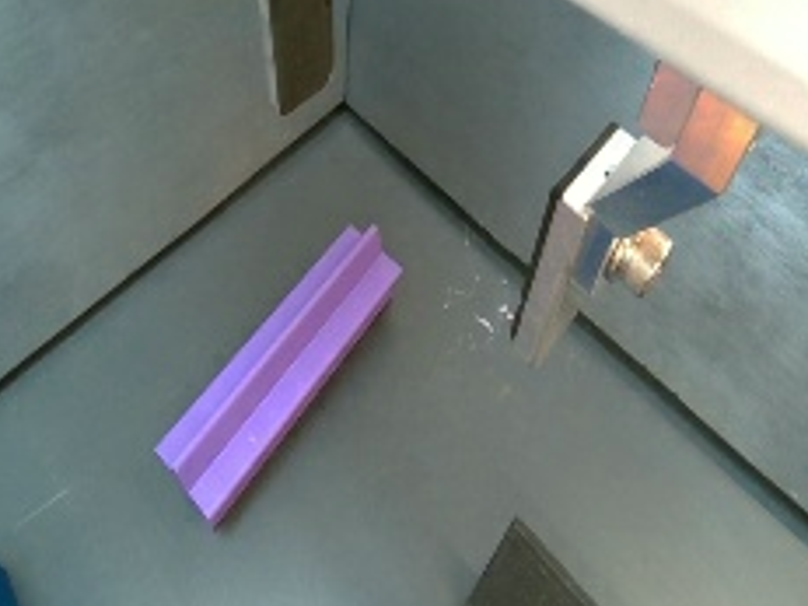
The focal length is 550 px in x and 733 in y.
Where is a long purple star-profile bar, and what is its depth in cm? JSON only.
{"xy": [225, 439], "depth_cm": 27.3}
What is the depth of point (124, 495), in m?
0.292
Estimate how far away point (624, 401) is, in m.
0.319
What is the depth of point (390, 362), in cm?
33.0
